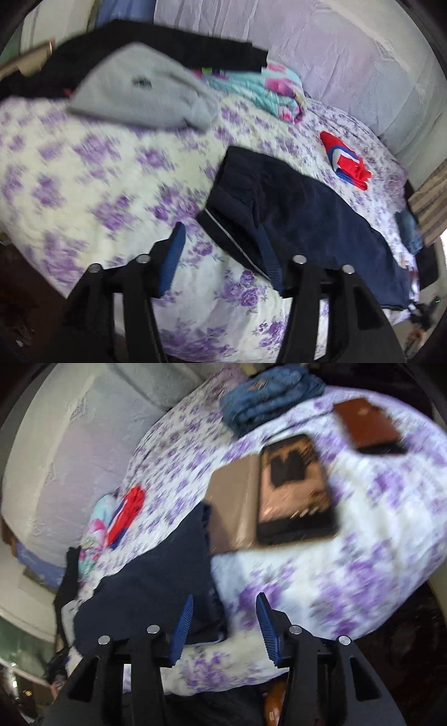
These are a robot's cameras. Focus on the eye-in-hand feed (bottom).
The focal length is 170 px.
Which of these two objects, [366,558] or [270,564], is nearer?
[366,558]

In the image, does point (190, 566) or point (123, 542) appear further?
point (123, 542)

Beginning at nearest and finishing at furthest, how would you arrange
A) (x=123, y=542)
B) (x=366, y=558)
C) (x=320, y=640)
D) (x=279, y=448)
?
(x=320, y=640), (x=366, y=558), (x=279, y=448), (x=123, y=542)

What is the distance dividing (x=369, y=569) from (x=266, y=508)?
0.355ft

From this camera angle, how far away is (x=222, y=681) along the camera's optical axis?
0.408 ft

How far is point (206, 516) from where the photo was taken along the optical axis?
0.714ft

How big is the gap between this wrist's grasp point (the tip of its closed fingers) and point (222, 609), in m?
0.02

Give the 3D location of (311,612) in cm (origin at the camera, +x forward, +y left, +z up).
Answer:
(10.4, -6.1, -4.2)

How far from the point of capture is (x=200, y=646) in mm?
149

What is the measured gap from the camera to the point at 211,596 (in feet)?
0.50

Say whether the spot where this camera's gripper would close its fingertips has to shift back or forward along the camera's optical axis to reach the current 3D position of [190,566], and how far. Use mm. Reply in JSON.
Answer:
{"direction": "forward", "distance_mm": 61}

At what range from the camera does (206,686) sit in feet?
0.44

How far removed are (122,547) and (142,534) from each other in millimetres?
156

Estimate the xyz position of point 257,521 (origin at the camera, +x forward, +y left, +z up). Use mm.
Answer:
(164, -32, 31)

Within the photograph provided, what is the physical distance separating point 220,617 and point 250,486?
149 mm

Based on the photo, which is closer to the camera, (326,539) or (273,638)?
(273,638)

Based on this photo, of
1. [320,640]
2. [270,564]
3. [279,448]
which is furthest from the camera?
[279,448]

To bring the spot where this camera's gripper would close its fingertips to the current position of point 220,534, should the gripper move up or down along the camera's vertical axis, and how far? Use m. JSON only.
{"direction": "up", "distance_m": 0.058}

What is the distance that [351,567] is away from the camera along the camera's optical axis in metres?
0.10

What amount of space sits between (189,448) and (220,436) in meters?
0.18

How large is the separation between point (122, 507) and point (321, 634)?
2.230 ft

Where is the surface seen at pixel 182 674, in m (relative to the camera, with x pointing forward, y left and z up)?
(0.152, 0.047, -0.136)

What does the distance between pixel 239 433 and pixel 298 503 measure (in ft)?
0.86

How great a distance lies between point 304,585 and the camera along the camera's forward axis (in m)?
0.12

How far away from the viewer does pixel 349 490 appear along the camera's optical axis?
0.12 meters

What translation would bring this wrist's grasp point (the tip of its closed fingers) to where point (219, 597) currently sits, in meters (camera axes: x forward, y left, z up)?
(0.026, 0.006, -0.004)

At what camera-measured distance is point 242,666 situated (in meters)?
0.12
